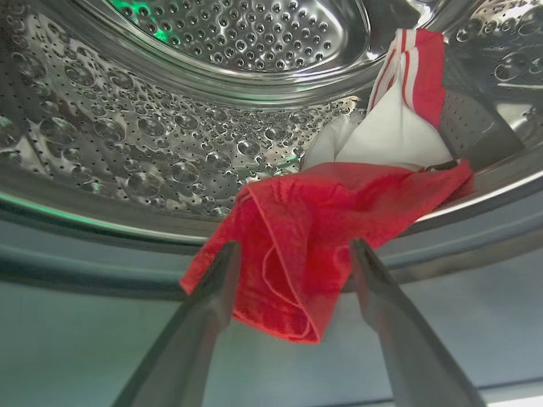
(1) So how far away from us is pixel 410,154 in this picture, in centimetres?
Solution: 23.7
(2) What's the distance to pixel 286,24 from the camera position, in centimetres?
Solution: 33.0
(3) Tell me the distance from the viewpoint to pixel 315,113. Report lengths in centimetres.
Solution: 34.9
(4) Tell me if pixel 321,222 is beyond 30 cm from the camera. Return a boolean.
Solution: false
